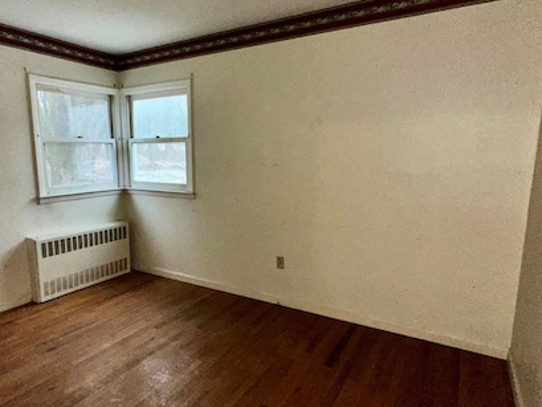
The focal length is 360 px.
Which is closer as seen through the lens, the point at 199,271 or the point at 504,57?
the point at 504,57

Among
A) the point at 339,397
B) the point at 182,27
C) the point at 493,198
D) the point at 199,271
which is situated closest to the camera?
the point at 339,397

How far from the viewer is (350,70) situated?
277 cm

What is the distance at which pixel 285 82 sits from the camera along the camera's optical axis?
2.99 metres

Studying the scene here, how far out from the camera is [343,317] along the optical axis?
9.81 ft

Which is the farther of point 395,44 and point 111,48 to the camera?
point 111,48

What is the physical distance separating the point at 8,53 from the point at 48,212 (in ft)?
4.63

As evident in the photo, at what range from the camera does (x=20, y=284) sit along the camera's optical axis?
2953 millimetres

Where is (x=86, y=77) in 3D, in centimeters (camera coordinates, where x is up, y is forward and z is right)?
(129, 347, -190)

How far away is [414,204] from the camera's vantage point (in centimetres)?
268

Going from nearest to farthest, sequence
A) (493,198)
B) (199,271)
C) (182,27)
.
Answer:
(493,198) < (182,27) < (199,271)

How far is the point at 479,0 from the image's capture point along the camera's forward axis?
239 cm

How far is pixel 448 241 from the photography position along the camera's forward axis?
2.61 meters

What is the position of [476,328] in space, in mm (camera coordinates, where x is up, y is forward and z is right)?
(-848, 2599, 1363)

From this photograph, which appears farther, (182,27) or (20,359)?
(182,27)

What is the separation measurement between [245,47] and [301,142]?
979mm

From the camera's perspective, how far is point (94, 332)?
259 cm

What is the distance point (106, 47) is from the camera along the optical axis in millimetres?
3430

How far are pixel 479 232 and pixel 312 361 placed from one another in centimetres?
138

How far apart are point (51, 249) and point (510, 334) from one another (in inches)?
143

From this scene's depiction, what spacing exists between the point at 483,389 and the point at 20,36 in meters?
4.22

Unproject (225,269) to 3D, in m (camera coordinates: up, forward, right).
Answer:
(-0.66, 3.48, -0.47)

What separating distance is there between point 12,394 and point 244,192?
2230mm
